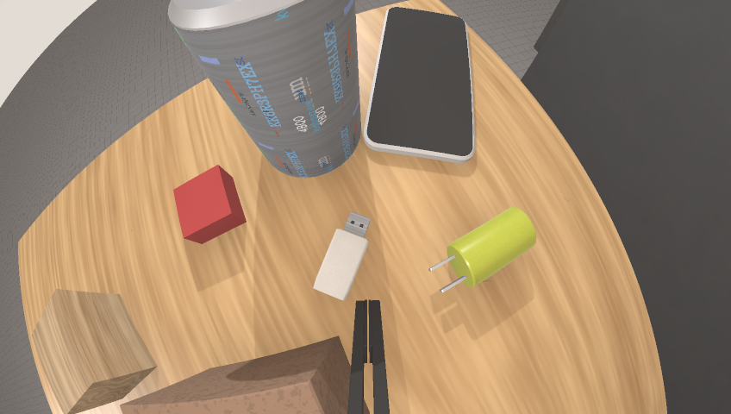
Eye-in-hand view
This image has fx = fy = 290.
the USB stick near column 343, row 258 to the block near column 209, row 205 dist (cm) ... 8.2
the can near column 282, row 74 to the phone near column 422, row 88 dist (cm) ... 12.4
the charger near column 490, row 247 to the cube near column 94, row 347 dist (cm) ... 23.0
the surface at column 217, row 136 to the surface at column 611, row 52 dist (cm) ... 56.1
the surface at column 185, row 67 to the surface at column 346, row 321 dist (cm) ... 174.0
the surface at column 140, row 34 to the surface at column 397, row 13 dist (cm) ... 244.3
